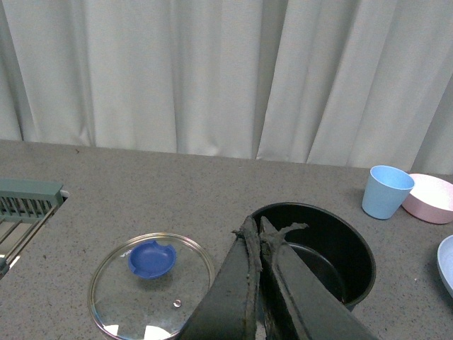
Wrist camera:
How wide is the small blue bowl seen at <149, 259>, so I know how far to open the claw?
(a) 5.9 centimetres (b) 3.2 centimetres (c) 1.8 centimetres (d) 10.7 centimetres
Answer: a
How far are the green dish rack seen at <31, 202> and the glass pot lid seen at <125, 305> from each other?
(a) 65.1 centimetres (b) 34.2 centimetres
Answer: b
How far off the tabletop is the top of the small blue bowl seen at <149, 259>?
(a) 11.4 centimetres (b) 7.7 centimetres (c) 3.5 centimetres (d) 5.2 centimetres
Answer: d
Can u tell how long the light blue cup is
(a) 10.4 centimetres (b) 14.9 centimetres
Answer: a
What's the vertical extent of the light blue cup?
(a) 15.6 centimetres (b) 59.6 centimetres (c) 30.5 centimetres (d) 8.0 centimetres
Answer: d
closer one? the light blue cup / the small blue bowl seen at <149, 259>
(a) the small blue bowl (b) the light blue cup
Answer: a
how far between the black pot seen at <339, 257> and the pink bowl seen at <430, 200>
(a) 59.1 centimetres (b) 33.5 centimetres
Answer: b
